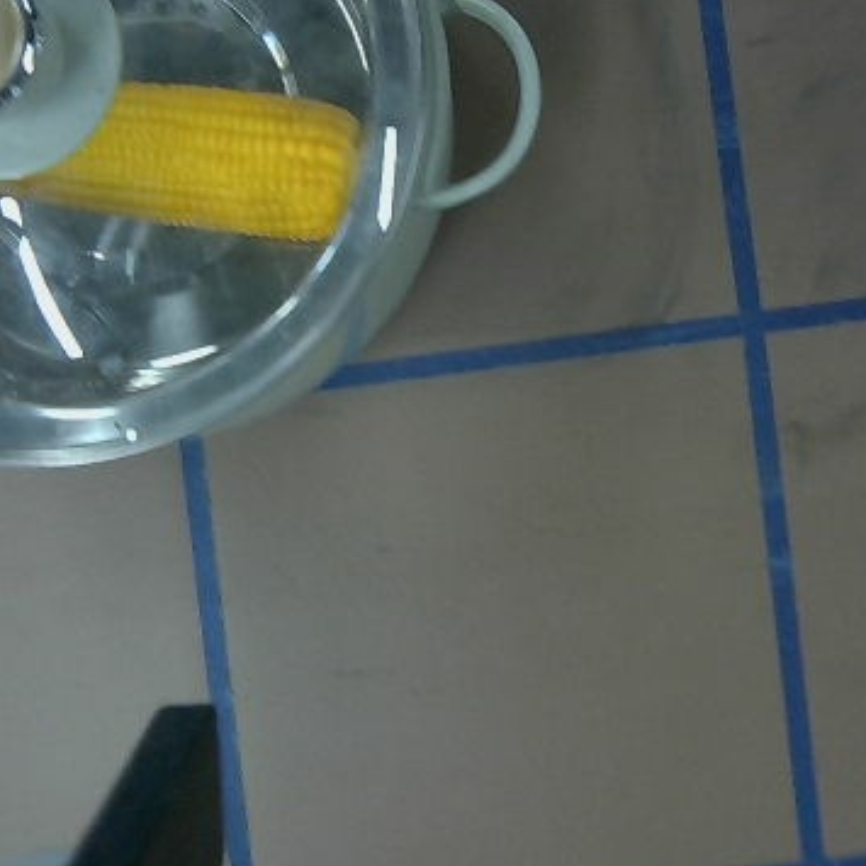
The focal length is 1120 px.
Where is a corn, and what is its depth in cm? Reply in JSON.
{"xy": [181, 156], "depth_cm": 38.8}
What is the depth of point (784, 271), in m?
0.48
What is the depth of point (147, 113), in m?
0.39
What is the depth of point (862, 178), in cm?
47.5
